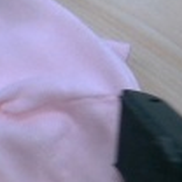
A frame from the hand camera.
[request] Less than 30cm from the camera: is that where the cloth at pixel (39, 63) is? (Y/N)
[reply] Y.
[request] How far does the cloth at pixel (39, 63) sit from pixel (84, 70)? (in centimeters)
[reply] 1.6cm.
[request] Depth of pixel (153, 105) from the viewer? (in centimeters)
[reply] 9.0cm.
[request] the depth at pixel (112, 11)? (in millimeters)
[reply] 179mm.
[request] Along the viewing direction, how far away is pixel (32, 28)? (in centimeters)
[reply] 13.2cm.
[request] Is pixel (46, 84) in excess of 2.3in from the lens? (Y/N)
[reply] Y.
